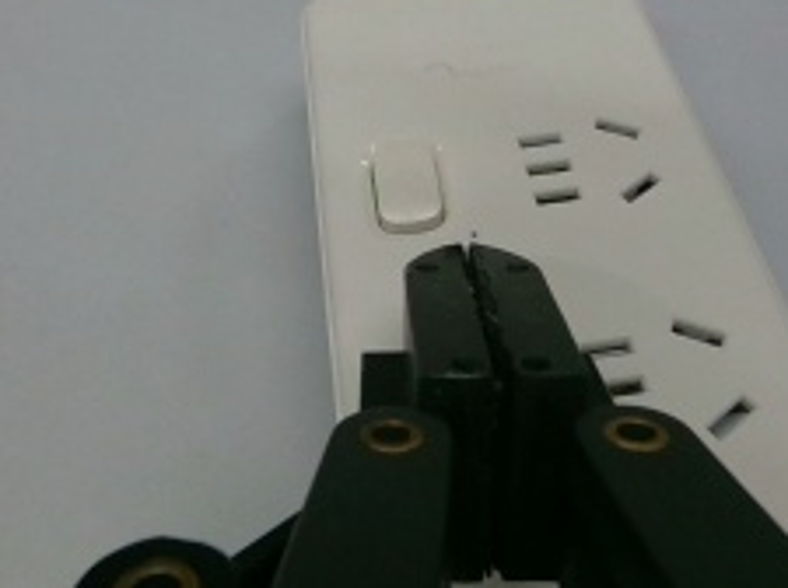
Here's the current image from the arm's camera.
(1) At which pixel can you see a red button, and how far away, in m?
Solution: can't see any red button
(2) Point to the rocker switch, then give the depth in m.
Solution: (408, 187), 0.130 m
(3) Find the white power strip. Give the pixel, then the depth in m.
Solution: (499, 173), 0.133 m
